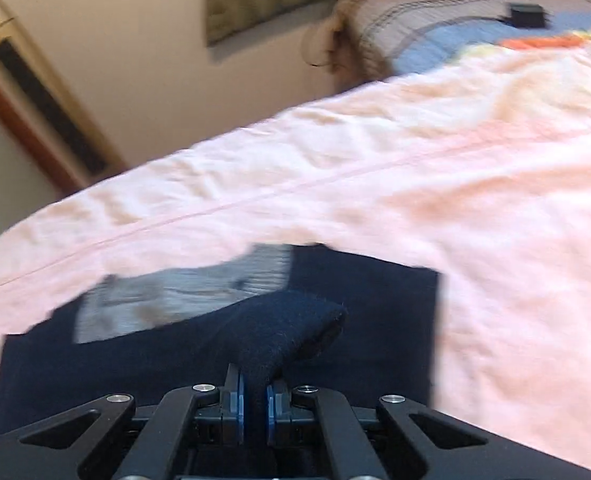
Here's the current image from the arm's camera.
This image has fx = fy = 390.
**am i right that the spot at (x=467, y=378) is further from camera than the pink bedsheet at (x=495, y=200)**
No.

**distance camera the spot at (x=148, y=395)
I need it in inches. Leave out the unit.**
8.4

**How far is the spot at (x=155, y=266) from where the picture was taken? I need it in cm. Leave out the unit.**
33.4

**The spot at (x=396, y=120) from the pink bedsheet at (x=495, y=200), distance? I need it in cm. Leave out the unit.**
14.6

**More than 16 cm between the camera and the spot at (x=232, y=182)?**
Yes.

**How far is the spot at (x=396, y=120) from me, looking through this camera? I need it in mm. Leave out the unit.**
352

